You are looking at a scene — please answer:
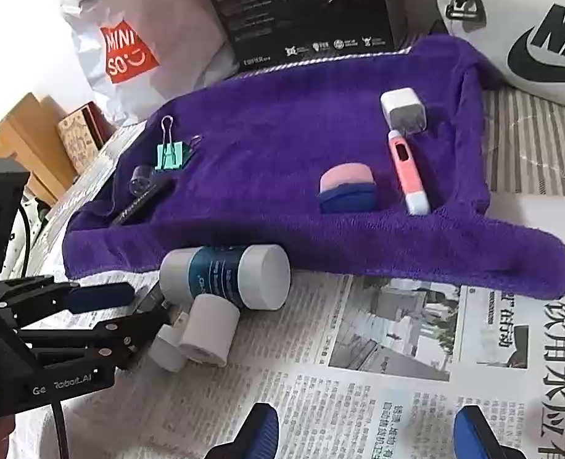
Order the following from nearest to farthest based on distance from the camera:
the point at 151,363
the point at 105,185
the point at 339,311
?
the point at 339,311 < the point at 151,363 < the point at 105,185

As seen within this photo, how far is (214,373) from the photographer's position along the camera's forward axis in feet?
0.67

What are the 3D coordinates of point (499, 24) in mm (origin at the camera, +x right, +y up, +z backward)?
(159, 180, -243)

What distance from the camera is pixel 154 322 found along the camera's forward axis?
231 mm

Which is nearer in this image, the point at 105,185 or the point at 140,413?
the point at 140,413

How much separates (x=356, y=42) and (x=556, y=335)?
0.39 m

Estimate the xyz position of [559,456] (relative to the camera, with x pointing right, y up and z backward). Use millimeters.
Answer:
(111, -89, -102)

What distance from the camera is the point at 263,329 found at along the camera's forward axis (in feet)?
0.69

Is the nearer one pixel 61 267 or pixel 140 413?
pixel 140 413

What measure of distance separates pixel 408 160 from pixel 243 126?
7.73 inches

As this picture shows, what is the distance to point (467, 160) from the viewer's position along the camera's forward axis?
19.0cm

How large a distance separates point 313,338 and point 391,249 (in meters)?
0.06

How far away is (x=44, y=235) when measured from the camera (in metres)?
0.46

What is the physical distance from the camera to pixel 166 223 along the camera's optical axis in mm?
250

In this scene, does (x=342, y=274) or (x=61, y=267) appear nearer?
(x=342, y=274)

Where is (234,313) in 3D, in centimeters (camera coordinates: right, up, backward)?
(-2.7, -4.5, -20.5)

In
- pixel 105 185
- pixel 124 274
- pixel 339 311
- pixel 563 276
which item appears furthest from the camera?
pixel 105 185

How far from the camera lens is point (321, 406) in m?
0.17

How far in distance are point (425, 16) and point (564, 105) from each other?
0.26 m

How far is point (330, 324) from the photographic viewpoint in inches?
7.68

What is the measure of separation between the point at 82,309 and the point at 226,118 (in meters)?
0.24

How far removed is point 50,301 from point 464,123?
29.2 cm

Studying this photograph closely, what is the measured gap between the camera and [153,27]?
0.40 metres
